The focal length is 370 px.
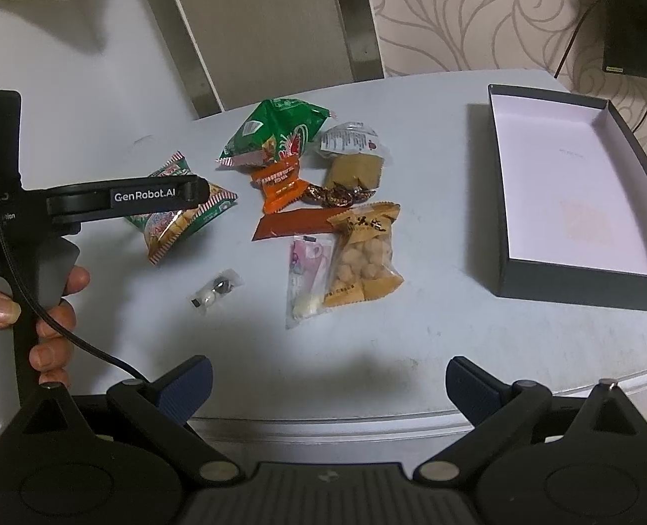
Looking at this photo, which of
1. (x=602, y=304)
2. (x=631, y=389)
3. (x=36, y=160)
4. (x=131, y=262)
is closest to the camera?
(x=631, y=389)

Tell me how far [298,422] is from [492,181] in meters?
0.28

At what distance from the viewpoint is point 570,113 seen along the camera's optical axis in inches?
14.62

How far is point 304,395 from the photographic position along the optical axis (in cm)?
24.3

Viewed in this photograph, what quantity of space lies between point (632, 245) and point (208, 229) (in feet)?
1.38

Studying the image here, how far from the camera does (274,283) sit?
0.32m

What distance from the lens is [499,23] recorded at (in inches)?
21.42

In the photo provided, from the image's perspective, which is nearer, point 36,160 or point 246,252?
point 246,252

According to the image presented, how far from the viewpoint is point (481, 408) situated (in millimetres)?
99

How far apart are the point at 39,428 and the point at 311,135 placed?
406 mm

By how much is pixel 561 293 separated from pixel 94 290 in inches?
18.18

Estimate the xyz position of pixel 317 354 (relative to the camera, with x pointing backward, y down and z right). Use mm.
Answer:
(-262, 66, -5)

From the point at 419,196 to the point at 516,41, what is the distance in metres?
0.52

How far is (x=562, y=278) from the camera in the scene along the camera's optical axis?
21.8 cm

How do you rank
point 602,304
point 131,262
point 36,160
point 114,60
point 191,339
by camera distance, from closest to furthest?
point 602,304 → point 191,339 → point 131,262 → point 36,160 → point 114,60

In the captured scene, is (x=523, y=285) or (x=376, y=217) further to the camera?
(x=376, y=217)

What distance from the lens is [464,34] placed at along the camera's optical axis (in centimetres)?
57.7

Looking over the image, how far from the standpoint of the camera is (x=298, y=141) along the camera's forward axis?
0.42 m

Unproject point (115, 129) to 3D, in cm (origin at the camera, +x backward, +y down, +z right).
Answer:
(-69.6, -29.7, -46.1)

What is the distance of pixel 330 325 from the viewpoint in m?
0.28

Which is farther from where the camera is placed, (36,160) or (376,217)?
(36,160)

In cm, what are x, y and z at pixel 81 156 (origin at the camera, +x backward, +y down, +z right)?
(-60.8, -21.4, -48.1)

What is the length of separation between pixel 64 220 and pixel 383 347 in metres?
0.21
